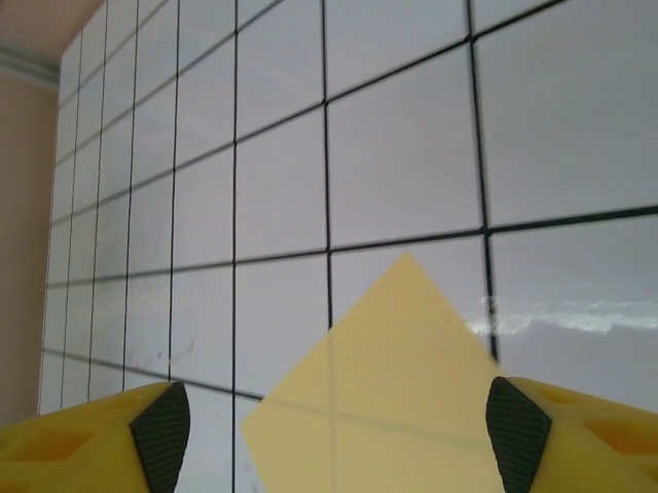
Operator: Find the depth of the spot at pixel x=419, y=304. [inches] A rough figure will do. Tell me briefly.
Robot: The depth of the spot at pixel x=419, y=304 is 8 inches.
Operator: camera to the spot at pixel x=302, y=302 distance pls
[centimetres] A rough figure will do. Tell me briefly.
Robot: The spot at pixel x=302, y=302 has a depth from the camera of 27 centimetres.
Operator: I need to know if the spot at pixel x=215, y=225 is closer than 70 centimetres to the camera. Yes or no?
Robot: Yes
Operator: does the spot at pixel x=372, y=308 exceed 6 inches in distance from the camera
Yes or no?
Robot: Yes
